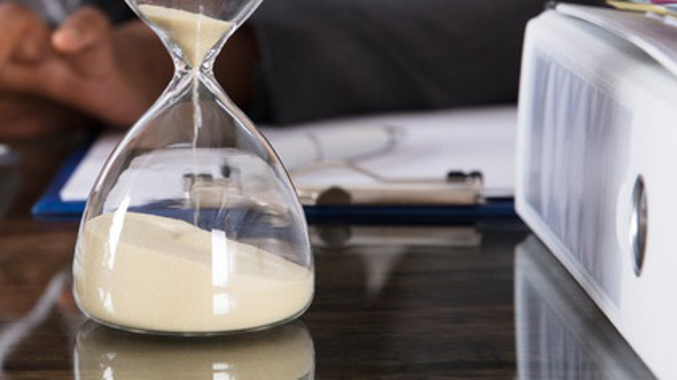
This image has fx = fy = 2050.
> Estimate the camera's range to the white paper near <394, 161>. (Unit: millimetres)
It's roughly 829 millimetres from the lens.
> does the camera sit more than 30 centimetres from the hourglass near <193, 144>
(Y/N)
Y
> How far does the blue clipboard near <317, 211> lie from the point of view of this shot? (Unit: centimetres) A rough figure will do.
75 centimetres from the camera.
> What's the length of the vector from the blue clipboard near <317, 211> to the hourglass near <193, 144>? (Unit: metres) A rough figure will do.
~0.16 metres
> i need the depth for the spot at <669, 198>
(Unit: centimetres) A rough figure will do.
The depth is 56 centimetres.
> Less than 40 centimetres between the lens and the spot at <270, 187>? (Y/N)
N
